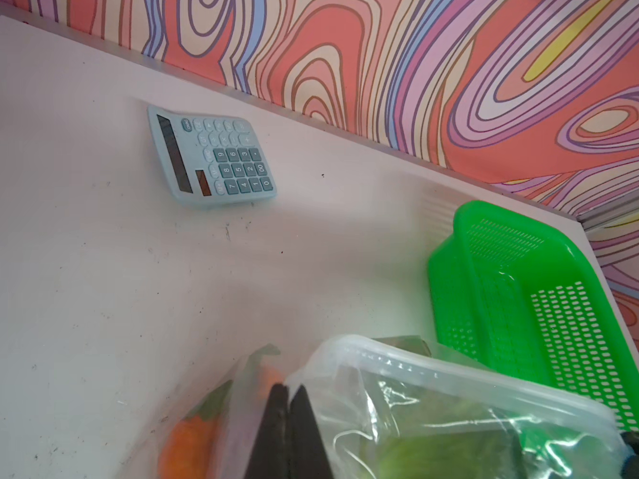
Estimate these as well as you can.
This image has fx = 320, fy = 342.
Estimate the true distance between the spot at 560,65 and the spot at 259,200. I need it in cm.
48.0 centimeters.
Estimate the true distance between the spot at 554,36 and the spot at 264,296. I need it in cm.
51.1 centimeters.
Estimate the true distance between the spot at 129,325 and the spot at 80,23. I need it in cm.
39.4 centimeters.
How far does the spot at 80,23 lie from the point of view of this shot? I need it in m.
0.391 meters.
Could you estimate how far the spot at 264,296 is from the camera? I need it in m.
0.365 meters.
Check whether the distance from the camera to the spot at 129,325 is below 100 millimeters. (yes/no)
No.
